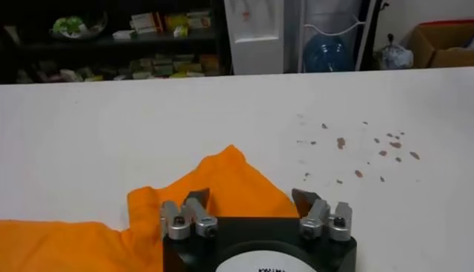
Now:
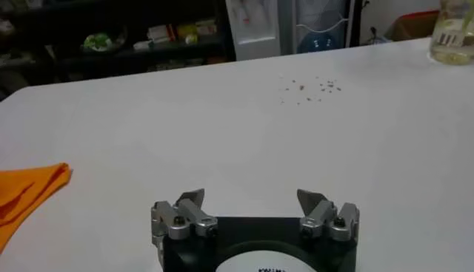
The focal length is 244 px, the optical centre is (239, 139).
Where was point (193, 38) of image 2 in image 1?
[183, 31]
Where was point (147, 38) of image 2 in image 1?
[130, 27]
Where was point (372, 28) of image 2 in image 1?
[389, 35]
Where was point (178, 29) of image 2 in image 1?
[166, 19]
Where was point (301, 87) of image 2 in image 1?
[340, 143]
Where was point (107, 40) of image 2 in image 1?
[81, 25]
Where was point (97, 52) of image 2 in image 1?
[69, 39]
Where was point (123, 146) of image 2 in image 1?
out of view
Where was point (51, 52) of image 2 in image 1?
[14, 34]
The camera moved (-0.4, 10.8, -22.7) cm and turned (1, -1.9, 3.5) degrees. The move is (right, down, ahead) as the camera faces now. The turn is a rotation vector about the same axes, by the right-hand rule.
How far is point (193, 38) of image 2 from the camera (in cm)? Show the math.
In image 1: (183, 31)
Lens distortion: small
With the camera's turn undone = (183, 31) rotated by (-1, 1.9, -3.5) degrees = (186, 40)
Parallax in x = 186 − 193 = -7 px, too small to triangulate
Estimated depth ≈ 171.0 cm
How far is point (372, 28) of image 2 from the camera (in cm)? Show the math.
In image 1: (389, 35)
Lens distortion: small
With the camera's turn undone = (389, 35) rotated by (-1, 1.9, -3.5) degrees = (393, 29)
Parallax in x = 393 − 372 = 21 px
Pixels from centre = 393 − 239 = 154 px
Depth = (focal length × move right − pixels from centre × move ahead) ÷ parallax = (244 × (-0.4) − 154 × (-22.7)) ÷ 21 = (-97.6 − (-3495.8)) ÷ 21 = 3398.2 ÷ 21 = 161.8 cm
